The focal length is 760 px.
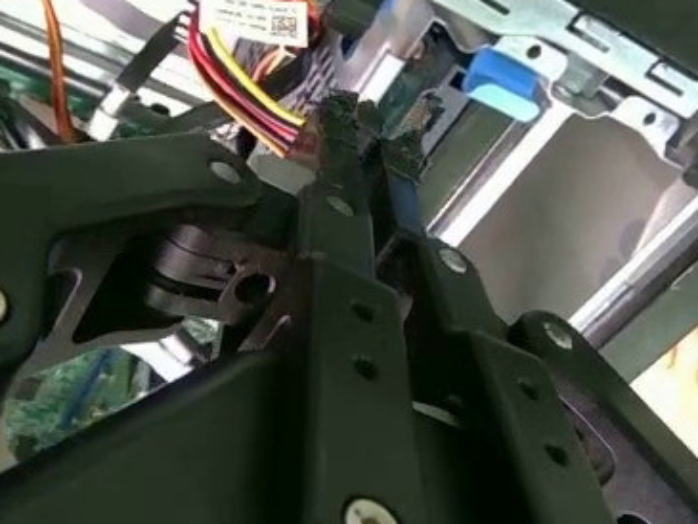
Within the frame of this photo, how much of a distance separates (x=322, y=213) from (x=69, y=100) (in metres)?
0.23

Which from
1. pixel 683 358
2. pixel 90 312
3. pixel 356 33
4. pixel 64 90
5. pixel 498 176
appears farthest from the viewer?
pixel 683 358

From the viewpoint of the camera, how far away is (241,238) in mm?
112

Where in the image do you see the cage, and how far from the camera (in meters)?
[584,140], 0.256 meters

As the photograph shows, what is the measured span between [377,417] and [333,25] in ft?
0.29

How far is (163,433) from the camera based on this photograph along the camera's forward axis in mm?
73

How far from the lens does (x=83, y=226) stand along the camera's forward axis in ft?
0.28

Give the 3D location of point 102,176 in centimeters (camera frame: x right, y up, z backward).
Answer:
(-3.2, 1.1, -9.5)

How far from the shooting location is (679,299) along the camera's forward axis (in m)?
0.20

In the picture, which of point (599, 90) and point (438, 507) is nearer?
point (438, 507)

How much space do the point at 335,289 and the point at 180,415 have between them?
0.089 feet

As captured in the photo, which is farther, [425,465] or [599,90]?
[599,90]

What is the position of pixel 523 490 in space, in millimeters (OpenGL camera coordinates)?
(18, -23, -80)

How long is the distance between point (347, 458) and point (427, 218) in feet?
0.43

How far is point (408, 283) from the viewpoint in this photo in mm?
125

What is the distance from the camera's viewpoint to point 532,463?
8.3cm

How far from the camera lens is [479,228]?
11.74 inches

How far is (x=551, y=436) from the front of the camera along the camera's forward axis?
89mm
